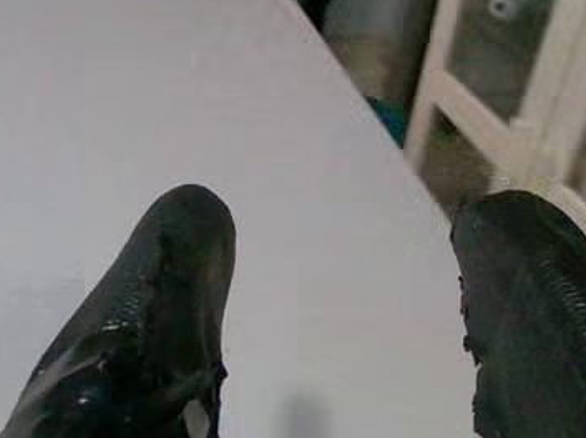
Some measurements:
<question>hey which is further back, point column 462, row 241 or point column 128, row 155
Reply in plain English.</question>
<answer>Of the pair point column 462, row 241 and point column 128, row 155, the one farther out is point column 128, row 155.</answer>
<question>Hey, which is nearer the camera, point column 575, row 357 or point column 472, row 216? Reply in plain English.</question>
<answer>Between point column 575, row 357 and point column 472, row 216, the one more in the foreground is point column 575, row 357.</answer>
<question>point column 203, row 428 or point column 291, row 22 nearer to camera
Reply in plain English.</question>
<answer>Comparing how far point column 203, row 428 and point column 291, row 22 are from the camera, the nearer is point column 203, row 428.</answer>
